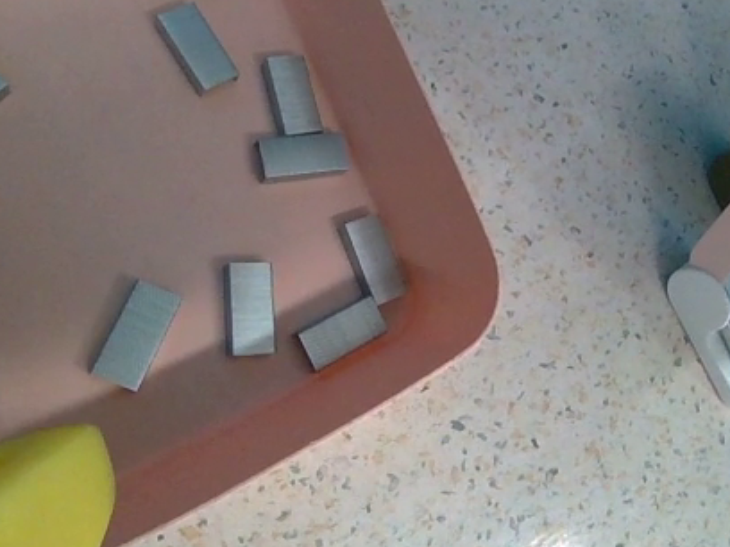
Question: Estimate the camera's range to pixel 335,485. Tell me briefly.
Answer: Roughly 8.1 inches.

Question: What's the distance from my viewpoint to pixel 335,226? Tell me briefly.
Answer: I'd say 8.5 inches.

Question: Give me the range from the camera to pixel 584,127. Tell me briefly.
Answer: 10.3 inches or so.

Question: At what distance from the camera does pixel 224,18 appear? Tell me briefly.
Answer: The camera is 8.4 inches from pixel 224,18.

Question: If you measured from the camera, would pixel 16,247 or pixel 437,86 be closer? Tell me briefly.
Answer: It's pixel 16,247.

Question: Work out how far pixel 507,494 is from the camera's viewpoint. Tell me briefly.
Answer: Close to 8.9 inches.

